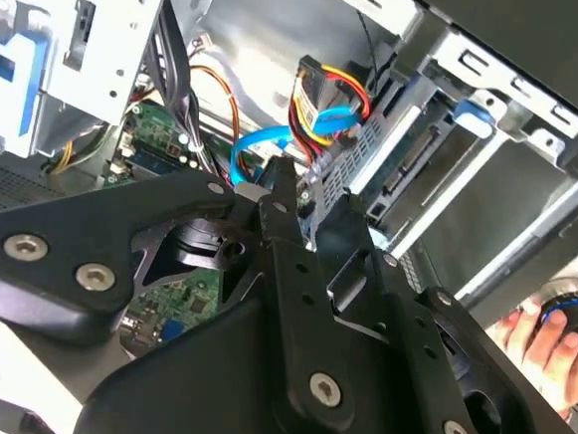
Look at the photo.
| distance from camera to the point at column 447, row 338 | 10.7 cm. |
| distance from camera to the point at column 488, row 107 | 17.0 cm. |
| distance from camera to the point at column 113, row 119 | 17.5 cm. |
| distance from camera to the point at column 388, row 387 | 7.8 cm. |
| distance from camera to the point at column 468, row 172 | 19.2 cm. |
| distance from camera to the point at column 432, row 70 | 19.3 cm. |
